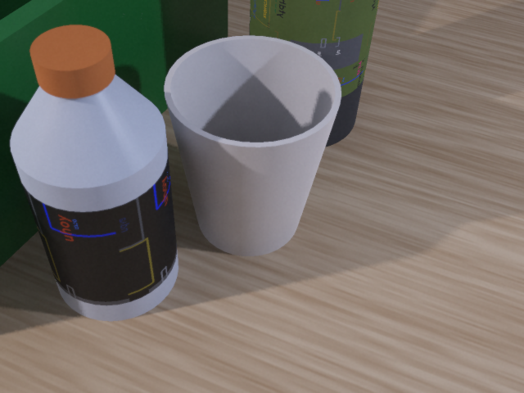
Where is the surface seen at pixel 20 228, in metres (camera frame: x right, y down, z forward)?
(-0.133, 0.017, 0.351)

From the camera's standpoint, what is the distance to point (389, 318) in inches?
13.27

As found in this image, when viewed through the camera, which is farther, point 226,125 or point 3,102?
point 226,125

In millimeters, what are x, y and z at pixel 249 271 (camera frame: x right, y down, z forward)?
(-7, 41, 354)

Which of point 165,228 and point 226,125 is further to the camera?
point 226,125

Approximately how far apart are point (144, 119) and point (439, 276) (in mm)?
189

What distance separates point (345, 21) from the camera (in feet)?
1.159

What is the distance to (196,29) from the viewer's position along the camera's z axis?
0.435m

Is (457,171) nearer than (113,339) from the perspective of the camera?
No

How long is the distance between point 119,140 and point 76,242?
2.17 inches

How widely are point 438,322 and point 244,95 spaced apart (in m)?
0.162

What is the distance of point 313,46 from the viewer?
0.361 meters

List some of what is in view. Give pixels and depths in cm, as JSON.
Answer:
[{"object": "bottle", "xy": [97, 178], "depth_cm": 25.5}]

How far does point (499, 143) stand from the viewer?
433 millimetres

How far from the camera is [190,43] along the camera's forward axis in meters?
0.436

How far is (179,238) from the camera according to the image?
0.367 metres

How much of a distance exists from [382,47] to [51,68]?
0.327 m

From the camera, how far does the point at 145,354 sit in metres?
0.317
